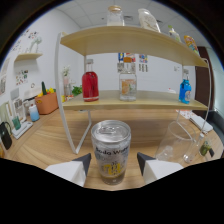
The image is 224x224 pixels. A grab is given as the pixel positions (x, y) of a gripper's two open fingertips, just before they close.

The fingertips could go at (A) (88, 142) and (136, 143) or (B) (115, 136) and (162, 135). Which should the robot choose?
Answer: A

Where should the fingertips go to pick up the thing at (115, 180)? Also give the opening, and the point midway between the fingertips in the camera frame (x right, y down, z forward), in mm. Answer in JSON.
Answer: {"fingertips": [[86, 145], [135, 143]], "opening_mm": 74, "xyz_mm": [-1, 48, 122]}

